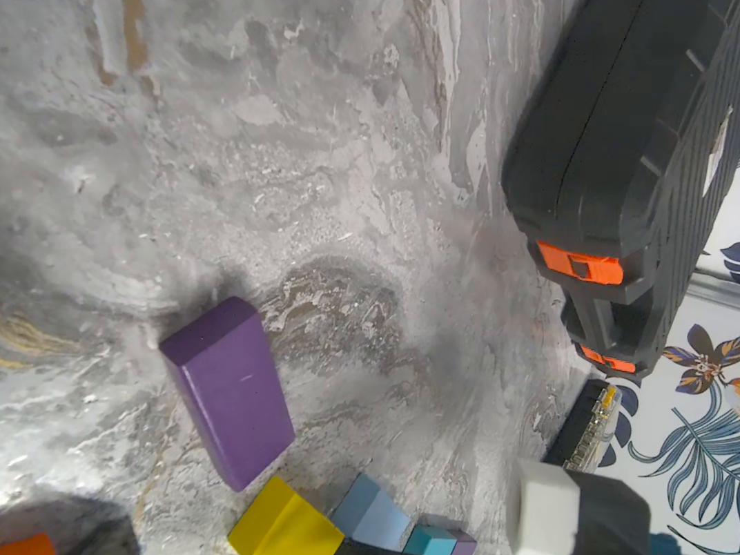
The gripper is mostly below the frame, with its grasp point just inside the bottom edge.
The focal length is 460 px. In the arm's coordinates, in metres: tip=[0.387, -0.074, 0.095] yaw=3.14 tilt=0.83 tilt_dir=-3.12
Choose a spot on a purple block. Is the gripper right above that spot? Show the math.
Purple block: pixel (219, 355)
Going straight down, the gripper lands at: (178, 395)
Error right in the image ≈ 0.013 m
Error up in the image ≈ 0.009 m
Image right, in the arm's axes = (cos(yaw), sin(yaw)) = (cos(3.14), sin(3.14)) = (-1.000, 0.002)
Image up, in the arm's axes = (-sin(yaw), cos(yaw)) = (-0.002, -1.000)
Move = error right * image right + error up * image up = 0.013 * (-1.000, 0.002) + 0.009 * (-0.002, -1.000) = (-0.013, -0.009) m
Goal = tip + move = (0.387, -0.074) + (-0.013, -0.009) = (0.374, -0.083) m
Length of the move = sqrt((-0.013)^2 + (-0.009)^2) = 0.016 m
Lined up (within 0.02 m)? 0.016 < 0.02, so yes
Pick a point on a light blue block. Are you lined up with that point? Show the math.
Light blue block: pixel (366, 517)
Going straight down, the gripper lands at: (178, 395)
Error right in the image ≈ 0.088 m
Error up in the image ≈ -0.128 m
Image right, in the arm's axes = (cos(yaw), sin(yaw)) = (cos(3.14), sin(3.14)) = (-1.000, 0.002)
Image up, in the arm's axes = (-sin(yaw), cos(yaw)) = (-0.002, -1.000)
Move = error right * image right + error up * image up = 0.088 * (-1.000, 0.002) + (-0.128) * (-0.002, -1.000) = (-0.088, 0.128) m
Goal = tip + move = (0.387, -0.074) + (-0.088, 0.128) = (0.299, 0.054) m
Length of the move = sqrt((-0.088)^2 + 0.128^2) = 0.155 m
Lined up (within 0.02 m)? 0.155 >= 0.02, so no
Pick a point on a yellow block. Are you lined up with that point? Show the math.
Yellow block: pixel (284, 537)
Going straight down, the gripper lands at: (178, 395)
Error right in the image ≈ 0.031 m
Error up in the image ≈ -0.086 m
Image right, in the arm's axes = (cos(yaw), sin(yaw)) = (cos(3.14), sin(3.14)) = (-1.000, 0.002)
Image up, in the arm's axes = (-sin(yaw), cos(yaw)) = (-0.002, -1.000)
Move = error right * image right + error up * image up = 0.031 * (-1.000, 0.002) + (-0.086) * (-0.002, -1.000) = (-0.031, 0.086) m
Goal = tip + move = (0.387, -0.074) + (-0.031, 0.086) = (0.356, 0.012) m
Length of the move = sqrt((-0.031)^2 + 0.086^2) = 0.091 m
Lined up (within 0.02 m)? 0.091 >= 0.02, so no
